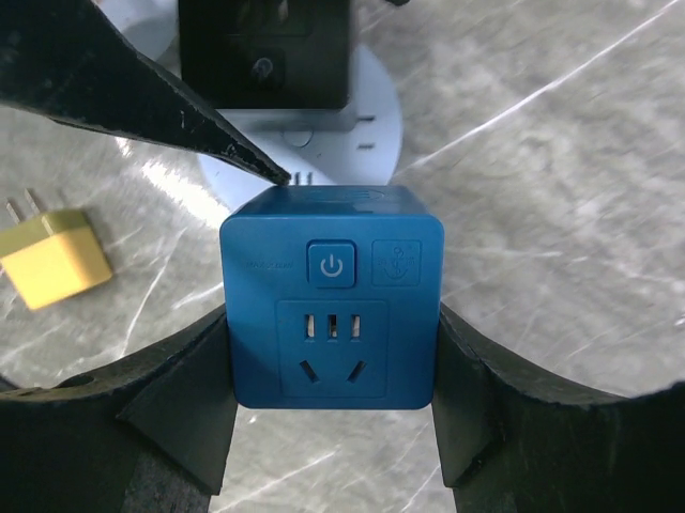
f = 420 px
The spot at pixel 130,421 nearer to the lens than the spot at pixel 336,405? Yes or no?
Yes

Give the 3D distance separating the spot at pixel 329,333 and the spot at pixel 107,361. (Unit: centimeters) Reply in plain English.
The distance from the spot at pixel 329,333 to the spot at pixel 107,361 is 20.4cm.

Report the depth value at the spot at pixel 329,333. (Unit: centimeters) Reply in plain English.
The z-distance from the camera to the spot at pixel 329,333 is 11.8cm.

